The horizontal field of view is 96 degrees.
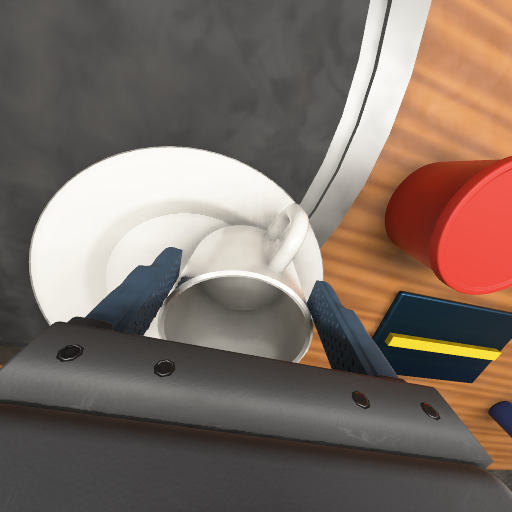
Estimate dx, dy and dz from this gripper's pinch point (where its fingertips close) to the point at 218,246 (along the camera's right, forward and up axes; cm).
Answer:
(-2.1, 0.5, 2.1)

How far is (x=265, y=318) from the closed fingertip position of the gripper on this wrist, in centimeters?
8.0

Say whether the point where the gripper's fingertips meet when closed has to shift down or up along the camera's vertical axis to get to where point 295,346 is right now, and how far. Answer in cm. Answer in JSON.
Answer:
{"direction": "down", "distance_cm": 5.1}

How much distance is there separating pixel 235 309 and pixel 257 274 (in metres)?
0.119

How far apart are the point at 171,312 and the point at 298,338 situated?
0.299 feet

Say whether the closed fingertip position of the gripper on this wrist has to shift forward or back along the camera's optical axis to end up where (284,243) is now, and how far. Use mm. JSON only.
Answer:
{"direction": "back", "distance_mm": 22}

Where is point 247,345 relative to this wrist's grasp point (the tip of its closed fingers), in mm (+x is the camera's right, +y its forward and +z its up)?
(-2, 44, -62)

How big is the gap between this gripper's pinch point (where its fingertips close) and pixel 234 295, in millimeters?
79

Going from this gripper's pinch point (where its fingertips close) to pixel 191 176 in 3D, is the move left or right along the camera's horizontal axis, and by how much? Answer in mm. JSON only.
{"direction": "left", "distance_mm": 44}

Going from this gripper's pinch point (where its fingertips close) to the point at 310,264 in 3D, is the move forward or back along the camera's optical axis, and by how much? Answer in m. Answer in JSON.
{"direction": "forward", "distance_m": 0.065}

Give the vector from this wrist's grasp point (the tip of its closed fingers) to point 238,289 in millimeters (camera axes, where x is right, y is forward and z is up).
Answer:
(-12, 70, -18)

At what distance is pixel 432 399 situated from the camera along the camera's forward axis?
0.217 ft

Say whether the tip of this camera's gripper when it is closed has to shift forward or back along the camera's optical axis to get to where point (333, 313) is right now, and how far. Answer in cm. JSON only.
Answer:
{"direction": "back", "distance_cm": 3.1}

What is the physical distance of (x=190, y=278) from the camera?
5.07 inches

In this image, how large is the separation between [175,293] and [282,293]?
0.117 metres

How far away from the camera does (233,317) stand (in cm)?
22.4

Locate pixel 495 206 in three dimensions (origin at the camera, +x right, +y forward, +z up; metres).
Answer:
(0.176, 0.168, 0.036)

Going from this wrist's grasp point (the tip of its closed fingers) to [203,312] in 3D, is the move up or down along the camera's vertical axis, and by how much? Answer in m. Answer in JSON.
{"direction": "down", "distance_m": 0.037}

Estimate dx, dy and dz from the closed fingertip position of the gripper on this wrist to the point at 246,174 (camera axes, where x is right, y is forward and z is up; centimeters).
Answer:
(-0.2, 2.4, 7.7)

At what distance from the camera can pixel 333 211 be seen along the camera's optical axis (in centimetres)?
22.3
